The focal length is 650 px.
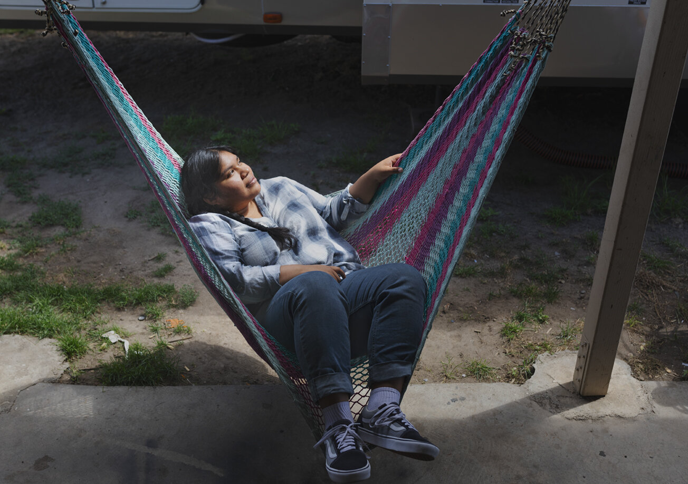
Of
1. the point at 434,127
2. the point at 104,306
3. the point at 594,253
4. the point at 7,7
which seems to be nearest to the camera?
the point at 434,127

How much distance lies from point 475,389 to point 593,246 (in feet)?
4.47

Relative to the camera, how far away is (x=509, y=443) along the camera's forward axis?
2079 mm

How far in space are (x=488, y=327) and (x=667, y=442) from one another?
0.77 m

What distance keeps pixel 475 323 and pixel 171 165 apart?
1.38 meters

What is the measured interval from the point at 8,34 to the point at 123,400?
19.4 feet

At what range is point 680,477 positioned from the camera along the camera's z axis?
199 centimetres

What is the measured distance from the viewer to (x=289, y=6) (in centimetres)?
417

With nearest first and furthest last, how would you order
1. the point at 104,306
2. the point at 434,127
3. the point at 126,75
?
the point at 434,127, the point at 104,306, the point at 126,75

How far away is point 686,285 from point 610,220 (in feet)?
4.15

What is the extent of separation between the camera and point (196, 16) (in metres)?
4.21

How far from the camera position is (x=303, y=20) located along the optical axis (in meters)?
4.22

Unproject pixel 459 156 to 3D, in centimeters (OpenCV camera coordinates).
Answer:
(36, -27, 209)

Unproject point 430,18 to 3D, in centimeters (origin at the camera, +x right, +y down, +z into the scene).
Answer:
(49, -126, 366)

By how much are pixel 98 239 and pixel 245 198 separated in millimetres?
1520

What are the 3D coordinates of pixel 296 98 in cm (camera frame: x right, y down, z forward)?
(-38, -114, 512)

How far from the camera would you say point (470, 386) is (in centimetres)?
230

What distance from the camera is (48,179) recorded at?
3.90 meters

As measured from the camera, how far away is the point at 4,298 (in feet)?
9.00

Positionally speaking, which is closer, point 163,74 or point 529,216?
point 529,216

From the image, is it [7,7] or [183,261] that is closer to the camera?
[183,261]

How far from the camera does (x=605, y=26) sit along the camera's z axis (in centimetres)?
370

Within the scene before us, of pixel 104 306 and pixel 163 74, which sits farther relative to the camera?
pixel 163 74
